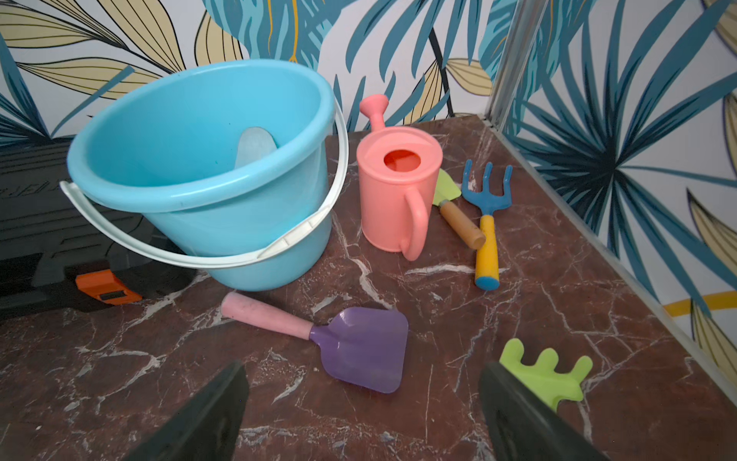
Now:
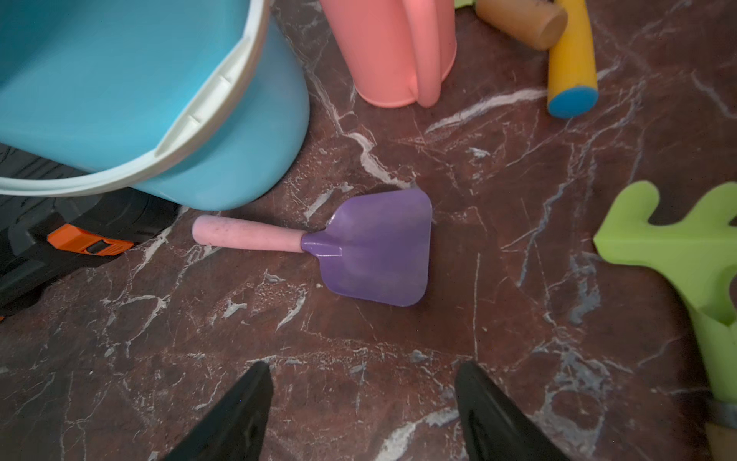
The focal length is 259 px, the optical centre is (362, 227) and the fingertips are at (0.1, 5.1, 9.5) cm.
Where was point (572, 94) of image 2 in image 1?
[487, 279]
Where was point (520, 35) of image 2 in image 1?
[463, 238]
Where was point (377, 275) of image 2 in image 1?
[364, 367]
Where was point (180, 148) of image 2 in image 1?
[271, 256]
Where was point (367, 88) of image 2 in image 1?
[372, 234]
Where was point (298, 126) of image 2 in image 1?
[322, 245]
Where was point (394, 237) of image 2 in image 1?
[380, 342]
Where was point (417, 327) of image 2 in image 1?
[387, 413]
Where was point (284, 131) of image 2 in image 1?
[314, 248]
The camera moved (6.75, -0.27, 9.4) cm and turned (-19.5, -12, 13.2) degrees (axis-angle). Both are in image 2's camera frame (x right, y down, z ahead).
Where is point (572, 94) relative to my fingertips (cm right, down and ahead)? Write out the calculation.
In image 1: (487, 279)
Lens distortion: small, but non-square pixels can throw off triangulation
Depth ~ 16.2 cm
Right of the camera ~ 13.2 cm
Down from the camera ~ -7.7 cm
Offset = (right, down, depth) - fingertips = (13.2, -7.7, 16.2) - (0.1, 5.1, 9.5) = (13.1, -12.8, 6.7) cm
Is that point where the fingertips would close? no
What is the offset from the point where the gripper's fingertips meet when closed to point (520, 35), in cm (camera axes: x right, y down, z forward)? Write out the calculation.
In image 1: (463, 238)
Lens distortion: small, but non-square pixels can throw off triangulation
Depth ~ 18.1 cm
Right of the camera ~ 11.1 cm
Down from the camera ~ -12.5 cm
Offset = (right, down, depth) - fingertips = (11.1, -12.5, 18.1) - (0.1, 5.1, 9.5) = (11.0, -17.6, 8.6) cm
Is that point where the fingertips would close? no
